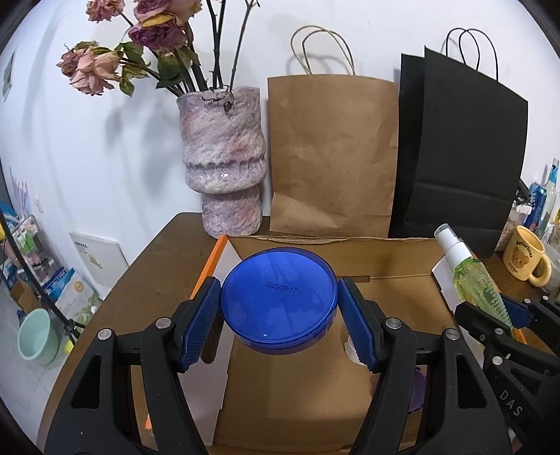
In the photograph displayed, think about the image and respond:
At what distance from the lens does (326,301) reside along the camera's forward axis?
10.2cm

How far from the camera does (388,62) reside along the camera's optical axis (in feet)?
0.820

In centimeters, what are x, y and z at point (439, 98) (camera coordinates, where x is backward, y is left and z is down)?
(-19.0, -21.1, -16.7)

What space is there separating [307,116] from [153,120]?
32.3 cm

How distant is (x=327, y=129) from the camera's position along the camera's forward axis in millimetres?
286

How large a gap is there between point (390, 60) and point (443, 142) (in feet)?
0.552

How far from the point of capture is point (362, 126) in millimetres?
270

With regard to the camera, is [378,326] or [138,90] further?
[138,90]

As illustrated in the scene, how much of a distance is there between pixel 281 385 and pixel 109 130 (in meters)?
0.613

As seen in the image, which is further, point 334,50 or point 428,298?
point 334,50

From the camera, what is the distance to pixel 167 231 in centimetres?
38.2

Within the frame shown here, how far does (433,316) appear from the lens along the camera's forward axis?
0.209 metres

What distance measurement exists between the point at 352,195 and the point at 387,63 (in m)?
0.240

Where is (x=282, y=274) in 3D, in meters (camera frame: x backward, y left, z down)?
(-0.118, -0.002, 0.026)

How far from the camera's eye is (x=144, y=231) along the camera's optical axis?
53.4 cm

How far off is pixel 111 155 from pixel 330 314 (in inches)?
23.63

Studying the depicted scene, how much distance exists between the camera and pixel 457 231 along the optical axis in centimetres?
27.3

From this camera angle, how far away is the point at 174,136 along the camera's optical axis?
37.7 centimetres

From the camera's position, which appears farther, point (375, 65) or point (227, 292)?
point (375, 65)

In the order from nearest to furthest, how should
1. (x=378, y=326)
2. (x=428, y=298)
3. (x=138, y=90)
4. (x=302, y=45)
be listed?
(x=378, y=326) < (x=428, y=298) < (x=302, y=45) < (x=138, y=90)

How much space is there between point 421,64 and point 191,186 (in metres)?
0.372

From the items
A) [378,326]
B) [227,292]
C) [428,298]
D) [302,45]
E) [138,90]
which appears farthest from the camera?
[138,90]

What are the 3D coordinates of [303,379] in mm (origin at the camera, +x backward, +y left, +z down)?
(-168, -22, 142)
